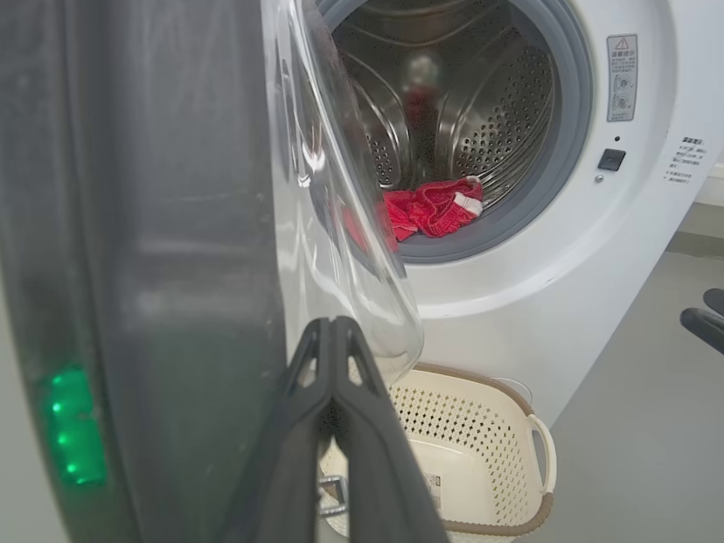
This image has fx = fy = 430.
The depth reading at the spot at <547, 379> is 0.65 m.
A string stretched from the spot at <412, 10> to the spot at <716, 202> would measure 1.44 m.
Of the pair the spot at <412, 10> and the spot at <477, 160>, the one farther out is the spot at <477, 160>.
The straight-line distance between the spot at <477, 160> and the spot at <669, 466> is 0.63 m.
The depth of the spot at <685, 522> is 0.63 m.
